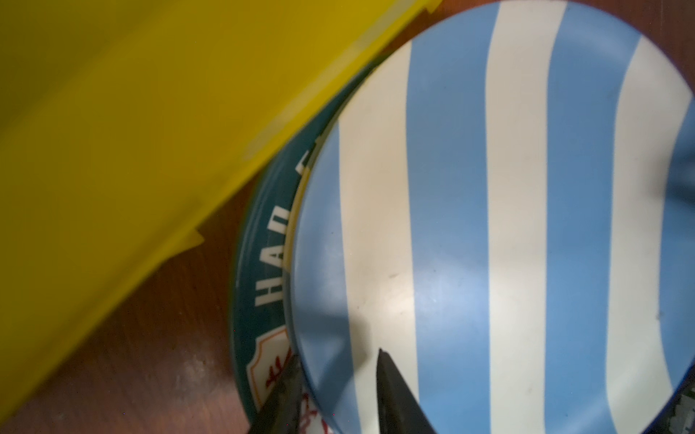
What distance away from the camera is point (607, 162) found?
4.57 inches

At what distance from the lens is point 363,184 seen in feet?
0.325

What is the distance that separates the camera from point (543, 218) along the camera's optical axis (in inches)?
4.48

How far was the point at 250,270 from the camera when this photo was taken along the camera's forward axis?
0.089 metres

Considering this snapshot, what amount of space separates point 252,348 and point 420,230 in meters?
0.079

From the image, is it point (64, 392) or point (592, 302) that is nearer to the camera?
point (64, 392)

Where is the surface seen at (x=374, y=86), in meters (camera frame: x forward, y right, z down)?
(0.094, 0.013, -0.050)

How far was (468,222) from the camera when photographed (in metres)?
0.108

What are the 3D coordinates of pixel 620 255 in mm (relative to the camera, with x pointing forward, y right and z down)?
(120, 138, 14)

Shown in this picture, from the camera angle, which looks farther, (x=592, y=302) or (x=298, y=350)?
(x=592, y=302)

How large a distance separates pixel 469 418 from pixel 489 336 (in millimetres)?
38

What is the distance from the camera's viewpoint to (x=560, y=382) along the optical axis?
121 mm

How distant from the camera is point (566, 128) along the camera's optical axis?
4.42 inches

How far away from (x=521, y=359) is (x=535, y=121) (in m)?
0.105

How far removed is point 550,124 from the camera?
0.364ft

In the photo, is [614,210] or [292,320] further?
[614,210]

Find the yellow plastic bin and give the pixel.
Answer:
[112,150]

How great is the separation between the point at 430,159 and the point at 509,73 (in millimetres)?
49
